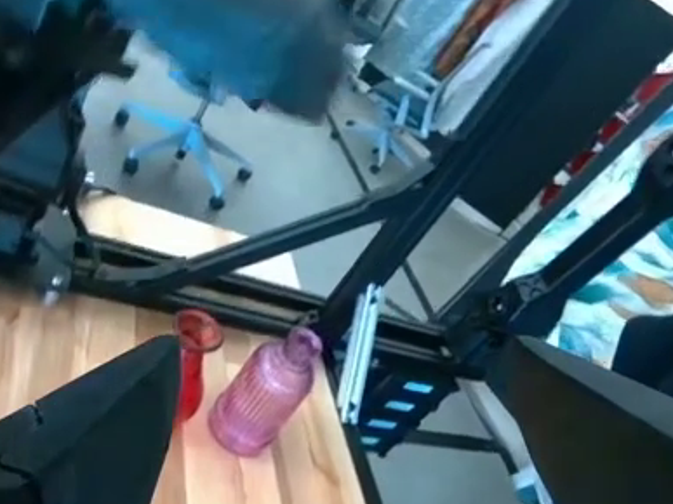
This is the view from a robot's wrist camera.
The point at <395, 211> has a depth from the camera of 2 ft.
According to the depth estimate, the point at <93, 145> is 7 ft from the camera.
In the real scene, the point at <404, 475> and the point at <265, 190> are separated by 5 ft, point to point.
